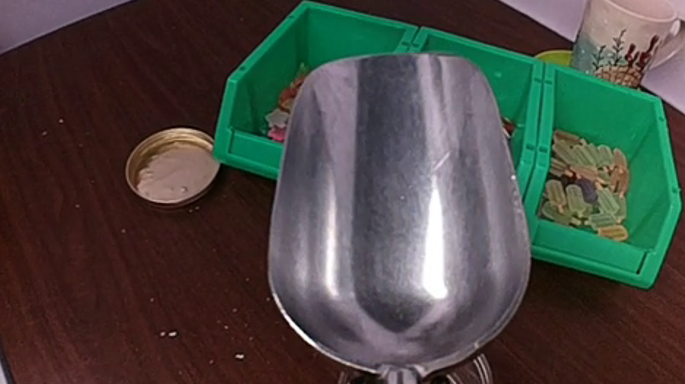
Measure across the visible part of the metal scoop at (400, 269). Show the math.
True size ~ 5.5 cm
Opposite edges: (269, 269), (529, 269)
Size in the image = 529 - 269 = 260 px
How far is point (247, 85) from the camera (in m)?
0.394
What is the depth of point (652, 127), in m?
0.404
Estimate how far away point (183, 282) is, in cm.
32.7
